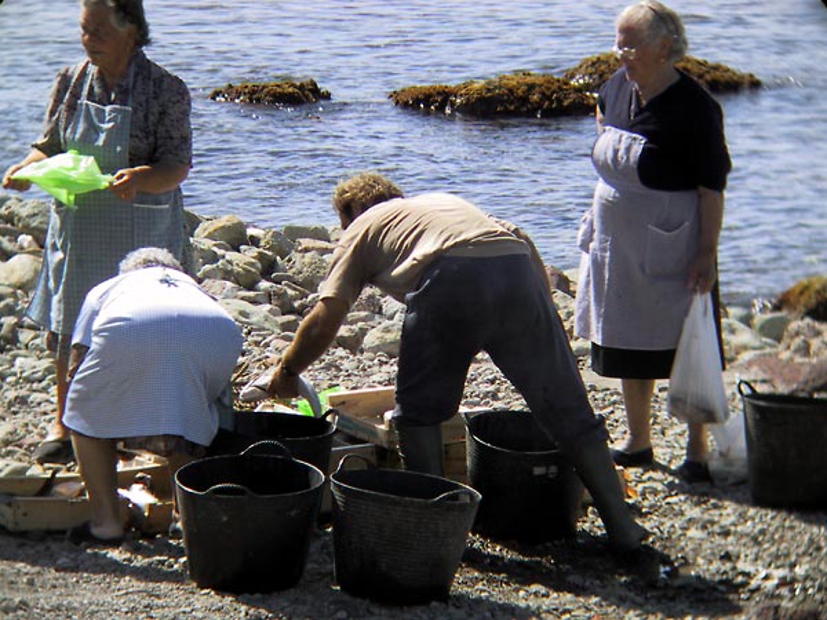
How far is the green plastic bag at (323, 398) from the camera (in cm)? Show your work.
Opposite edges: (295, 403), (341, 390)
True size: about 22.4 cm
Size in the image = sqrt((341 - 295)^2 + (403 - 390)^2) = 48 px
Focal length: about 2430 px
Depth = focal length * true size / size in the image = 2430 * 22.4 / 48 = 1134.0 cm
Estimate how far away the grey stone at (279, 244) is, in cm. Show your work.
Opposite edges: (262, 233), (294, 250)
True size: about 30.2 cm
Size in the image = sqrt((294 - 262)^2 + (250 - 233)^2) = 36 px
Depth = focal length * true size / size in the image = 2430 * 30.2 / 36 = 2038.5 cm
